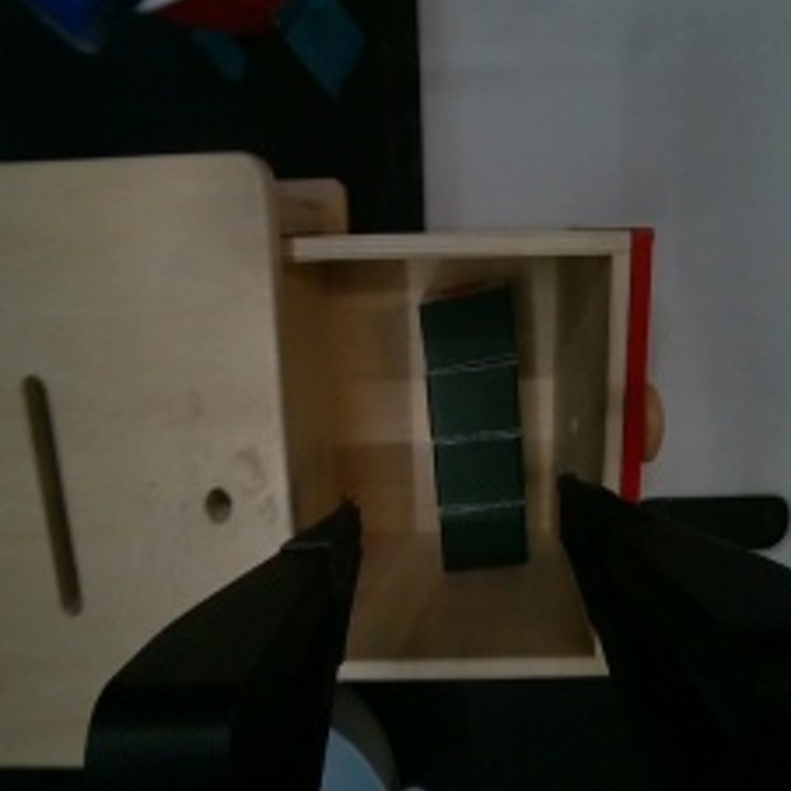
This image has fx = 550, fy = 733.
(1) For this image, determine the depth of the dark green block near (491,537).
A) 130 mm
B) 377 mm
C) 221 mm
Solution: C
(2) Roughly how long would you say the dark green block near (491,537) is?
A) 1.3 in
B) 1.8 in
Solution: A
